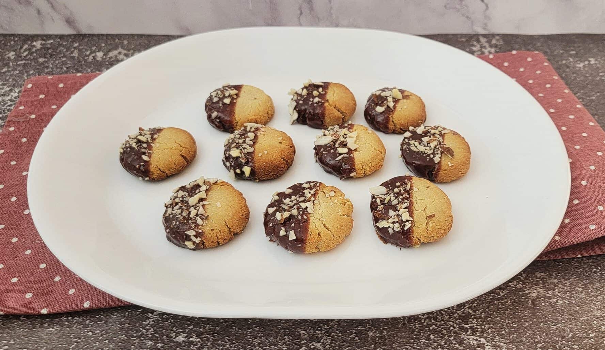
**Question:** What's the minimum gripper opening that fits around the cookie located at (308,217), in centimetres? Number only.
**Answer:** 5.1

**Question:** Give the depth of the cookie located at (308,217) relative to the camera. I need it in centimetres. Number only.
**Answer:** 36.9

